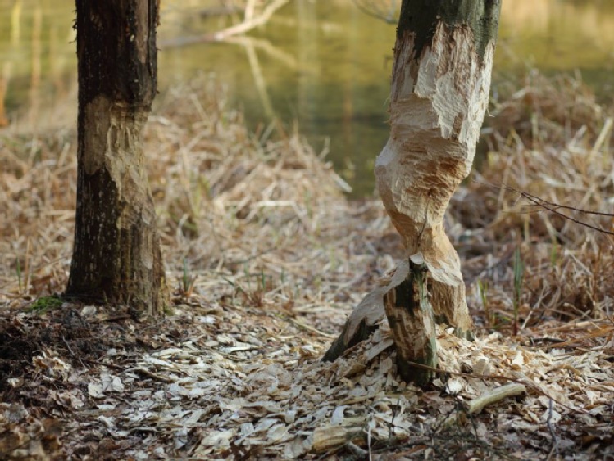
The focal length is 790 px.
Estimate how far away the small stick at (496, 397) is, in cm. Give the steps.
Opposite edges: (467, 408), (523, 385)
True span ~ 18.3 cm
Span in the image = sqrt((523 - 467)**2 + (408 - 385)**2) = 61 px
Depth = focal length * true span / span in the image = 790 * 18.3 / 61 = 237.0 cm
